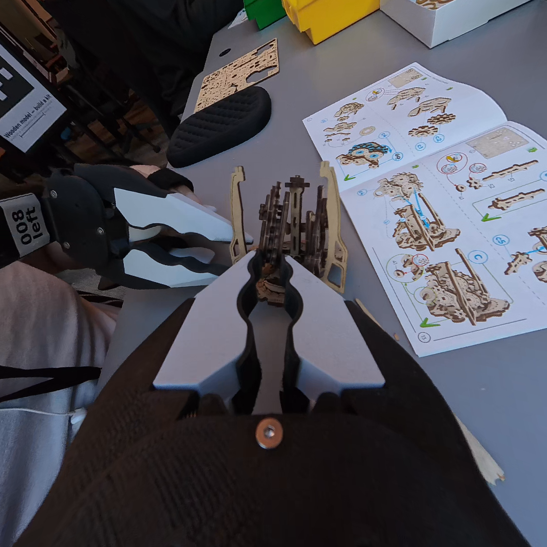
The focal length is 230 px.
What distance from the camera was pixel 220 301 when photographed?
93 mm

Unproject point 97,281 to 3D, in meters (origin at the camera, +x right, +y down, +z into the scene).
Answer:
(-1.270, 0.061, 1.657)

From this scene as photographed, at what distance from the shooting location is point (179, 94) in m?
1.00

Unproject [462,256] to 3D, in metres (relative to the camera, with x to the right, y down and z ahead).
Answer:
(0.126, -0.011, 0.153)

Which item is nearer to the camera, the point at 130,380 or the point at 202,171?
the point at 130,380

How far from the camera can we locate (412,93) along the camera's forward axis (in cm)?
24.3

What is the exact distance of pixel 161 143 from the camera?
2389 millimetres

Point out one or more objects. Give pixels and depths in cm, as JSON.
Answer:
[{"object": "white box", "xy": [458, 20], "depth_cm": 25.0}, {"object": "wooden model", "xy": [296, 213], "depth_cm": 14.2}, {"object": "open instruction booklet", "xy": [429, 207], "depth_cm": 17.7}, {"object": "punched wooden parts sheet", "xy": [236, 73], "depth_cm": 46.9}, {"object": "grey table", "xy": [484, 393], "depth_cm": 11.9}]

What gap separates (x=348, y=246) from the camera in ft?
0.62

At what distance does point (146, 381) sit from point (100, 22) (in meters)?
1.37

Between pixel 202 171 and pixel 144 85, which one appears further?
pixel 144 85

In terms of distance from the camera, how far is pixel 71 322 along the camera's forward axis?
0.24m

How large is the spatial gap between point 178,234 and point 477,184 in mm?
249

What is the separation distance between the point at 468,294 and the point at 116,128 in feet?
11.23

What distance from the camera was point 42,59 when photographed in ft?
11.48

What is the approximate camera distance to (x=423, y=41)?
0.913 ft

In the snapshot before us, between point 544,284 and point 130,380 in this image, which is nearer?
point 130,380

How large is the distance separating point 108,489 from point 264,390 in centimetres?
12.8
